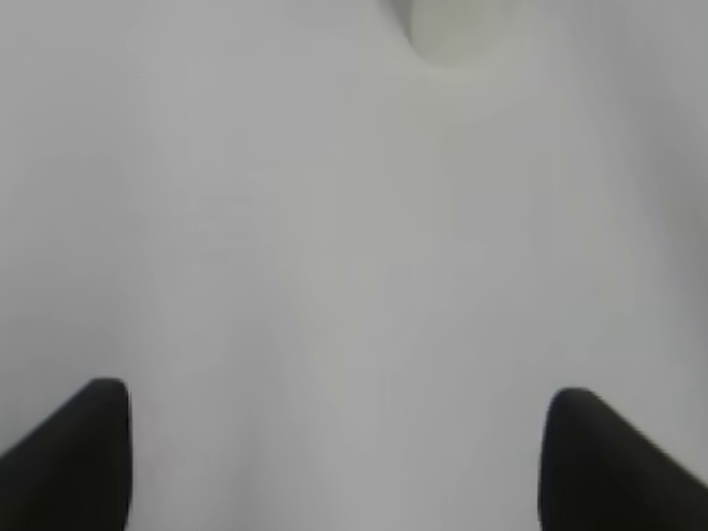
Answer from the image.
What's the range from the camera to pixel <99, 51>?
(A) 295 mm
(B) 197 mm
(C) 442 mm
(C)
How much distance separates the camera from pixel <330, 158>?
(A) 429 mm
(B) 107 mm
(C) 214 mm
(A)
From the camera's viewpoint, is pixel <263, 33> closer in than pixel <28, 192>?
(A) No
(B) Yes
(A)
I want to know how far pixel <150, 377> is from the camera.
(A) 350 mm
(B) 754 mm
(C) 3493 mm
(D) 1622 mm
(A)
